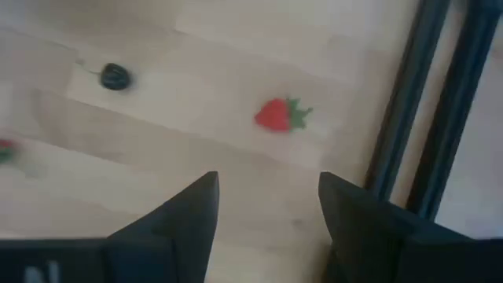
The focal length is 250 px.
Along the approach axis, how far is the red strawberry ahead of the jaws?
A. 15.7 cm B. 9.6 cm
A
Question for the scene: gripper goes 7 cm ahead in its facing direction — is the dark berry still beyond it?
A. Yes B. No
A
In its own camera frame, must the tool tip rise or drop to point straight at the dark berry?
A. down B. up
B
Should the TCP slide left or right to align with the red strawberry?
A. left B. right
B
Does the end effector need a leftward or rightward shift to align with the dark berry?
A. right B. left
B
